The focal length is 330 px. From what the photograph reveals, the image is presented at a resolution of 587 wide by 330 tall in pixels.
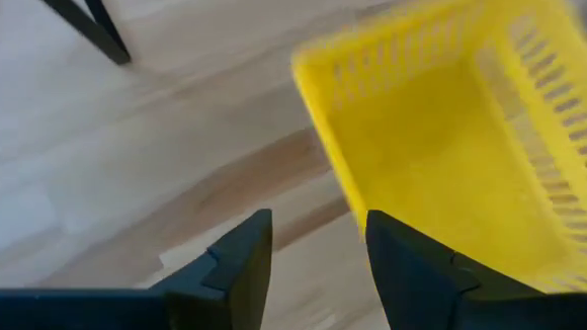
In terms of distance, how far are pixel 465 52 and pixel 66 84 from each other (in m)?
0.345

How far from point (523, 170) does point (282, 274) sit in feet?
0.816

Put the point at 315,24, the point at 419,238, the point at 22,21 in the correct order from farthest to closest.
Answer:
the point at 315,24
the point at 22,21
the point at 419,238

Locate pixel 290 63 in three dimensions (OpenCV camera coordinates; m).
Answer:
(-0.002, -0.092, 0.297)

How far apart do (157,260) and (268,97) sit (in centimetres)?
16.6

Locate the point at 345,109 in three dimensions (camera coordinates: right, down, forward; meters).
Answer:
(0.045, -0.048, 0.286)

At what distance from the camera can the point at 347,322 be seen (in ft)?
1.028

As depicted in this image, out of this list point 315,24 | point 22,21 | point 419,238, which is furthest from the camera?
point 315,24

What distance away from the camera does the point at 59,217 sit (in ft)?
0.805

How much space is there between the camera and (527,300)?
1.71 inches

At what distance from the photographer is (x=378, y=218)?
98 mm

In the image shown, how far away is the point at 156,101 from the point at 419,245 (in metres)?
0.245

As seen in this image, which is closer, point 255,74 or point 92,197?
point 92,197

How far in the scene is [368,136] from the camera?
28.7 centimetres

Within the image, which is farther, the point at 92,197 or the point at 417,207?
the point at 417,207

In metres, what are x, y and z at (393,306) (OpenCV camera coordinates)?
(0.026, 0.037, 0.084)

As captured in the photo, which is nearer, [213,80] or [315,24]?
[213,80]

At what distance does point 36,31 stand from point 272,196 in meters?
0.219

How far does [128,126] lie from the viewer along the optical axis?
0.259m

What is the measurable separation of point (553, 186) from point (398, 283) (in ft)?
0.994

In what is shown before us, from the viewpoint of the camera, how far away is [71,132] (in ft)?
0.814

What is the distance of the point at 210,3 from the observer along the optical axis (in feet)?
0.910

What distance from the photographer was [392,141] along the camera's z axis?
289 millimetres
